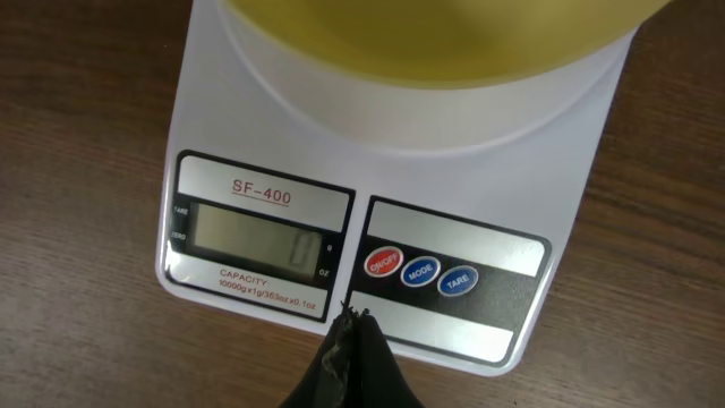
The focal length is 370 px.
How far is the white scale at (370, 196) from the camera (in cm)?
13.6
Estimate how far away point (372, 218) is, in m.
0.136
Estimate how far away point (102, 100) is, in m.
0.160
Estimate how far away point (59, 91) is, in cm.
16.1
